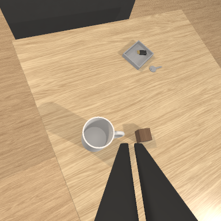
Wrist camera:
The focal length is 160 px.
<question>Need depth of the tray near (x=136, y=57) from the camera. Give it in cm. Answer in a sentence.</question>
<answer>The tray near (x=136, y=57) is at a depth of 59 centimetres.</answer>
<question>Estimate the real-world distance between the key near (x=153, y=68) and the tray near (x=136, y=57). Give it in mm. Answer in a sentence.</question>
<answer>The distance of the key near (x=153, y=68) from the tray near (x=136, y=57) is about 77 millimetres.</answer>
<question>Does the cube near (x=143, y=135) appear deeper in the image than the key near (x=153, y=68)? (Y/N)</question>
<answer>N.</answer>
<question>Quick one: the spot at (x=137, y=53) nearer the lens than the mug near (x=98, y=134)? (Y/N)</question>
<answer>N.</answer>
